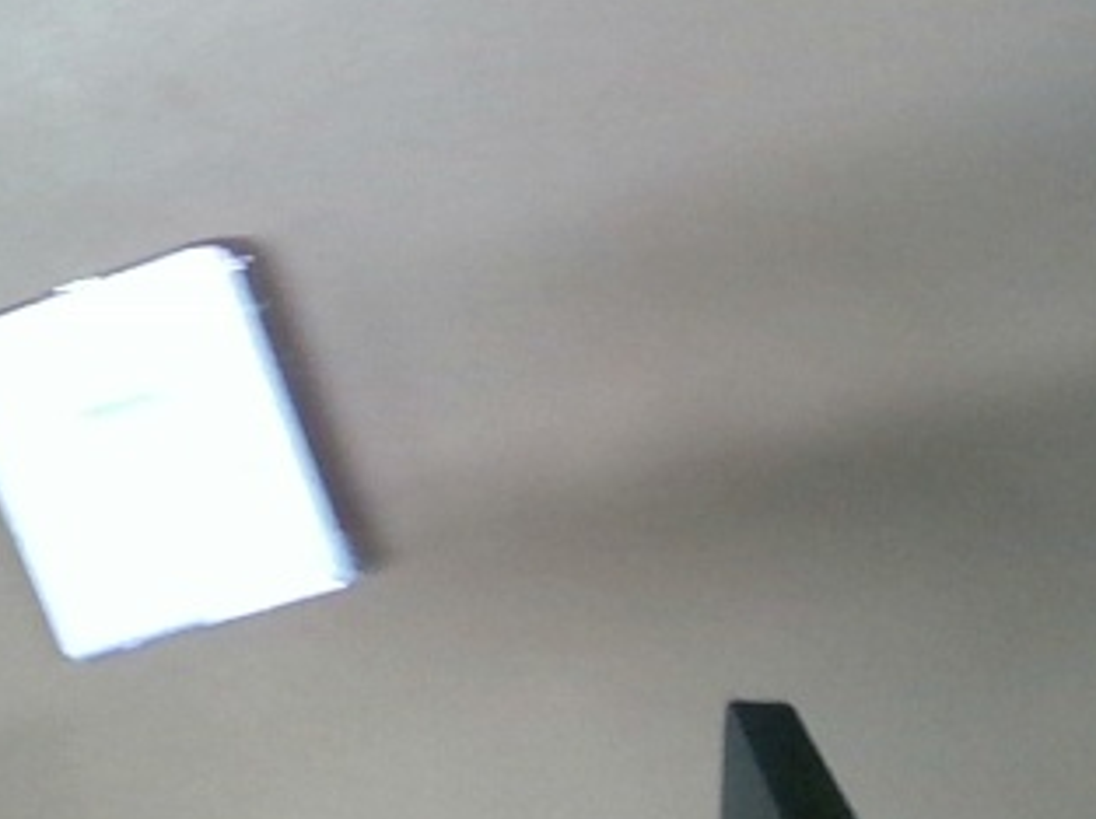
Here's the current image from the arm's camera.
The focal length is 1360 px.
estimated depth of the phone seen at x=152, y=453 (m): 0.327
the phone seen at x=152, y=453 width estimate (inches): 3.3
